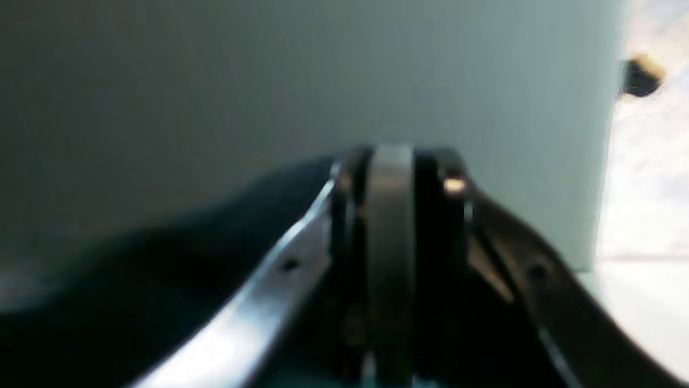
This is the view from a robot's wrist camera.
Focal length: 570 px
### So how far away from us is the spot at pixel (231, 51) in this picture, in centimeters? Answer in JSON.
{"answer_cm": 41.4}

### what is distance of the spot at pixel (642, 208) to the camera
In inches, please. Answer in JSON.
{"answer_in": 25.7}

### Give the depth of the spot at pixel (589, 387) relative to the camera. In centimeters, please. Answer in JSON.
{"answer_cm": 5.8}

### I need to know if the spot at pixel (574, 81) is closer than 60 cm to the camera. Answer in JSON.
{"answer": true}

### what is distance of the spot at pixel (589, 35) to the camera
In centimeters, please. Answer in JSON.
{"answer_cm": 37.8}

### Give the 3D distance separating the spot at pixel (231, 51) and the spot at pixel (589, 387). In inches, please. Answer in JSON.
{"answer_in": 15.3}

